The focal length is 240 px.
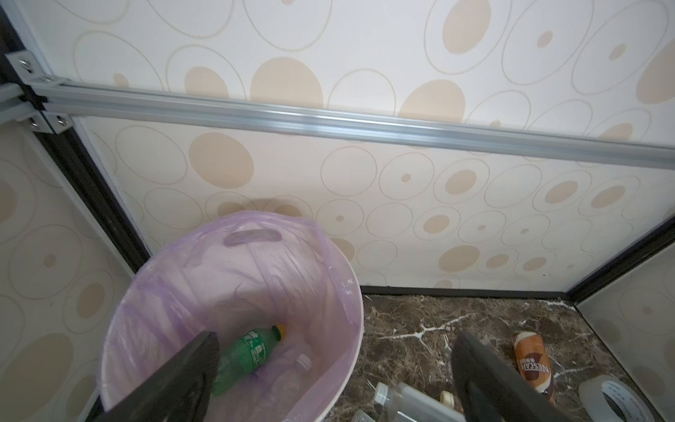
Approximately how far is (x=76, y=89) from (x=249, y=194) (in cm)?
25.8

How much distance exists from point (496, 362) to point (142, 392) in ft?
0.341

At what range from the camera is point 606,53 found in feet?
1.059

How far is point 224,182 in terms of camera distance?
439 mm

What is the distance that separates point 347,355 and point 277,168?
301mm

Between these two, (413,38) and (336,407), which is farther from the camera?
(336,407)

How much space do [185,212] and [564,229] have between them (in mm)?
859

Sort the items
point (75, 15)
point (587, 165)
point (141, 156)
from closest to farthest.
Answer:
point (75, 15) → point (141, 156) → point (587, 165)

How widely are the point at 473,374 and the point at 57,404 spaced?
0.630m

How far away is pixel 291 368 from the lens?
1.551ft

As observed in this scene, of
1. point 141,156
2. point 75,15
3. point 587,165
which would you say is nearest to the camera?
point 75,15

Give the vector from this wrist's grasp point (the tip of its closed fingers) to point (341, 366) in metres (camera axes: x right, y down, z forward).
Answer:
(0.008, 0.097, 0.147)

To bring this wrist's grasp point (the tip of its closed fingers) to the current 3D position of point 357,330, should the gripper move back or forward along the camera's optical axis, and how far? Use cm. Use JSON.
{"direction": "forward", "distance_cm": 16.6}

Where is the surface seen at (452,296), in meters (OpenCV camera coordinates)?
(0.334, 0.227, 0.672)

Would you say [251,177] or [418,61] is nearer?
[418,61]

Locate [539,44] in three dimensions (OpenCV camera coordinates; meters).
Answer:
(0.271, -0.206, 0.312)

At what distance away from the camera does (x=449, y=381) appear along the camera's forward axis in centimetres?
50.6

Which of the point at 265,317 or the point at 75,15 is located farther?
the point at 265,317

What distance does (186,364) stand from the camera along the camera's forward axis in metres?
0.075

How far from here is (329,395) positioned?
217mm

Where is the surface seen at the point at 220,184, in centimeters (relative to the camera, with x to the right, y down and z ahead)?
(-21.4, -4.6, 44.1)

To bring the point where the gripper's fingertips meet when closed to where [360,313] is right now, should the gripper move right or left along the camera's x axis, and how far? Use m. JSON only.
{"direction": "right", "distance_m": 0.030}

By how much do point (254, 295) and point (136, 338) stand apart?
0.212 metres

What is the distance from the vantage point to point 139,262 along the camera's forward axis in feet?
1.704

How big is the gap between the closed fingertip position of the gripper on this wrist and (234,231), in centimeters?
30.3

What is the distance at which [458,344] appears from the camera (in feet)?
0.296

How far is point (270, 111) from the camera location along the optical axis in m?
0.327
